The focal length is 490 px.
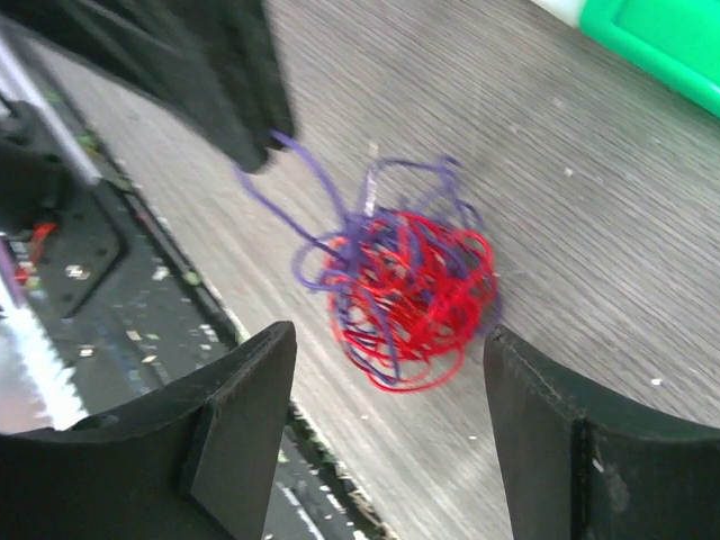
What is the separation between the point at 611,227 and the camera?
0.199m

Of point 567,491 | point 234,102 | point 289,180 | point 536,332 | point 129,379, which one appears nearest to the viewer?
point 567,491

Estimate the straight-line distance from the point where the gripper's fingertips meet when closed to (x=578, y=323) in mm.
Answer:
97

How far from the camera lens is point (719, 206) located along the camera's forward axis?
7.15 inches

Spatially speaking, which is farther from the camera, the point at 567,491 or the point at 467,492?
the point at 467,492

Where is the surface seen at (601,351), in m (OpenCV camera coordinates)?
(0.099, 0.033, 0.192)

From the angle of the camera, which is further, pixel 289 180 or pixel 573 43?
pixel 289 180

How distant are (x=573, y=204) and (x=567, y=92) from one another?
0.054m

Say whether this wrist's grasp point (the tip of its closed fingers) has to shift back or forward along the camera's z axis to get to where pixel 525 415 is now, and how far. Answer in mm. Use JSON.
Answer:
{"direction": "back", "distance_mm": 51}

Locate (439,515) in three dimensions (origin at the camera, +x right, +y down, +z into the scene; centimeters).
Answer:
(3.5, 10.8, 20.9)

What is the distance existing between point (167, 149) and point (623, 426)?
13.22 inches

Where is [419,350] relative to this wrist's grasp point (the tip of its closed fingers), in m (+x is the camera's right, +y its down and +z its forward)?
(0.018, 0.015, 0.063)

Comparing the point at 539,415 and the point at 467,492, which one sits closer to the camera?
the point at 539,415

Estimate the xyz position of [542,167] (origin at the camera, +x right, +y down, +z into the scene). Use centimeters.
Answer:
(8.4, -4.7, 21.7)

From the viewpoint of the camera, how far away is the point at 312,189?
0.275 m

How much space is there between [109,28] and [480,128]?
0.550 ft

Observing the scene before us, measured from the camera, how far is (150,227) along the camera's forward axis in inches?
13.06

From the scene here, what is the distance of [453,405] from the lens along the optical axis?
0.215 m

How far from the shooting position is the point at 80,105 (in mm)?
396

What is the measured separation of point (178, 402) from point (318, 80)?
24.2cm

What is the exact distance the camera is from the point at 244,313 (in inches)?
11.03

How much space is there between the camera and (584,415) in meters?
0.075

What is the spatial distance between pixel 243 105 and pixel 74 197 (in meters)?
0.297

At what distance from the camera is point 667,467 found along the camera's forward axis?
4.7 centimetres

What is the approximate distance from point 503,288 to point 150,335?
21.8 cm

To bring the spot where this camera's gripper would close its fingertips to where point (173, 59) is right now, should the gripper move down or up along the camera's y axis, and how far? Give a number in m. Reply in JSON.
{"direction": "up", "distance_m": 0.067}

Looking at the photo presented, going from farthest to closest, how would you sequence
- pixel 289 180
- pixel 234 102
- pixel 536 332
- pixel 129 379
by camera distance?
pixel 129 379, pixel 289 180, pixel 536 332, pixel 234 102
